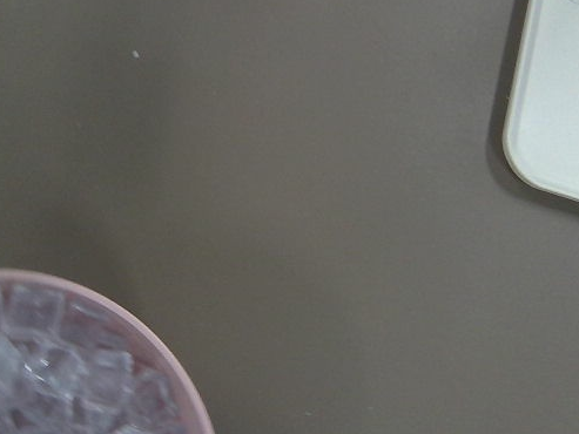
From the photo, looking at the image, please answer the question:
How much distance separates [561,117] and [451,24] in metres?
0.10

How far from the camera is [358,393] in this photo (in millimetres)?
356

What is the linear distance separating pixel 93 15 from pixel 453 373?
13.66 inches

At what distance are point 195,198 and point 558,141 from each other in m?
0.26

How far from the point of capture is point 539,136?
396 mm

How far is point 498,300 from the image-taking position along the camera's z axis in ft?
1.24

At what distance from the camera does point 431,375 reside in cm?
36.3

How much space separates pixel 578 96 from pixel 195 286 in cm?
30.8

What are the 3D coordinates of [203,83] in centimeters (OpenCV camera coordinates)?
(-6.0, -9.3, 37.8)

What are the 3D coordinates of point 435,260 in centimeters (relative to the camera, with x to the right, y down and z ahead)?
(9.9, 3.0, 37.6)

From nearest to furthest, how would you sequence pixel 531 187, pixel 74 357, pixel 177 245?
pixel 74 357 < pixel 177 245 < pixel 531 187

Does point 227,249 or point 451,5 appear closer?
point 227,249

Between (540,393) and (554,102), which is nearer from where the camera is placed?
(540,393)

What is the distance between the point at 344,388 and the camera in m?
0.36

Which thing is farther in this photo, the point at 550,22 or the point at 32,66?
the point at 550,22

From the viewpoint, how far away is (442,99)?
396mm

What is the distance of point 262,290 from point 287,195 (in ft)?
0.22

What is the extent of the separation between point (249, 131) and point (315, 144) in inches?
1.83

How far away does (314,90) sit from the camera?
0.39 m

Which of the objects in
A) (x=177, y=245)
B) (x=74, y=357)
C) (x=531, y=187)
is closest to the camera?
(x=74, y=357)

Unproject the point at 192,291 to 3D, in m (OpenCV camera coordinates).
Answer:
(-0.064, 0.049, 0.355)

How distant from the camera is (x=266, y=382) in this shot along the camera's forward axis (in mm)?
351

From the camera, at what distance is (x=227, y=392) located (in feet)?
1.14
